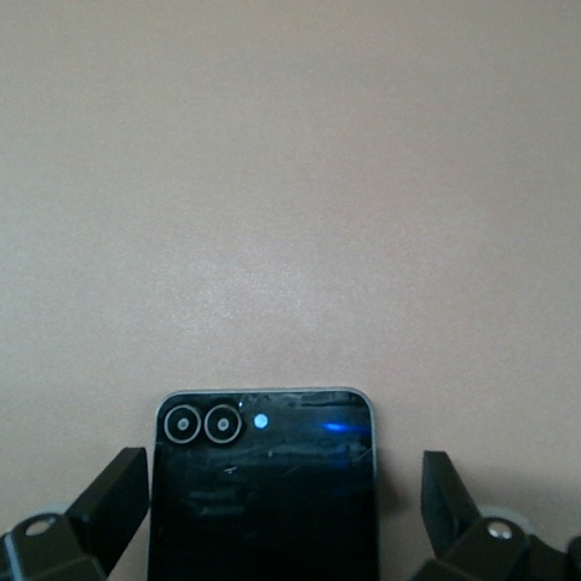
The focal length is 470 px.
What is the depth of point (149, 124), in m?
0.198
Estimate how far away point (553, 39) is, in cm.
19.4
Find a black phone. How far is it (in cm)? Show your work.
Pixel: (264, 475)
Opposite edges: (153, 484), (374, 484)
Size in the image = 374 - 153 = 221 px
Real size ≈ 7.2 cm
Depth = focal length × real size / size in the image = 470 × 7.2 / 221 = 15.3 cm
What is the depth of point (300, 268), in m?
0.179
